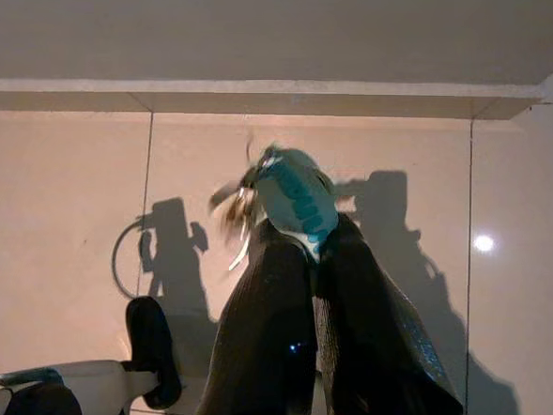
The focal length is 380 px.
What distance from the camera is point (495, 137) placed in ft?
2.033

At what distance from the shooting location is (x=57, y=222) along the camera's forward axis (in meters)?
0.694

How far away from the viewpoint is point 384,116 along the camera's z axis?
627 millimetres

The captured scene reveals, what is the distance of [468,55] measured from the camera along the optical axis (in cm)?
45.9

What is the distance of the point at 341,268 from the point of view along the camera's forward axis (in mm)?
68

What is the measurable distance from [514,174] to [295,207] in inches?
25.87

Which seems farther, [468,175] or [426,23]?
[468,175]

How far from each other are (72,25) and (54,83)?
0.206 metres

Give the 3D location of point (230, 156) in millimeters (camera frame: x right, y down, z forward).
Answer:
(-81, -88, 659)

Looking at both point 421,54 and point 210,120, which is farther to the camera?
point 210,120

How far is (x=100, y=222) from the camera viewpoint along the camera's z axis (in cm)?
68.3

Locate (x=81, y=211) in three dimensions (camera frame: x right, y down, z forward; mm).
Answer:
(-358, 8, 690)

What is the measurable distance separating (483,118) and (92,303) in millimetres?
740

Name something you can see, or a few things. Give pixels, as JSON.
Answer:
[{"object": "keys", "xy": [279, 195]}]

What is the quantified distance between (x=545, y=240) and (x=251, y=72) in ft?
1.717

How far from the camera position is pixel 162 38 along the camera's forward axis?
0.454 m

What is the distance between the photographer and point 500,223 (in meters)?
0.606

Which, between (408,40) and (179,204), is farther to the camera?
(179,204)
